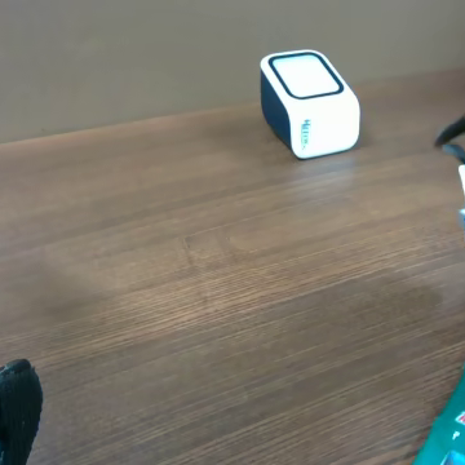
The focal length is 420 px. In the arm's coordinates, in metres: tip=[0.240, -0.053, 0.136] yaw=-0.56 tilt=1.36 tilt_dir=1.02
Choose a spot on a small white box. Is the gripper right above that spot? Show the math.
Small white box: pixel (310, 100)
Spot straight below the gripper: below the image
Error right in the image ≈ 0.055 m
Error up in the image ≈ 0.403 m
Image right, in the arm's axes = (cos(yaw), sin(yaw)) = (cos(-0.56), sin(-0.56)) = (0.847, -0.531)
Image up, in the arm's axes = (-sin(yaw), cos(yaw)) = (0.531, 0.847)
Move = error right · image right + error up · image up = 0.055 · (0.847, -0.531) + 0.403 · (0.531, 0.847) = (0.261, 0.312) m
Goal = tip + move = (0.240, -0.053) + (0.261, 0.312) = (0.501, 0.259) m
Distance to move = √(0.261² + 0.312²) = 0.407 m
Lined up (within 0.02 m)? 0.407 ≥ 0.02, so no
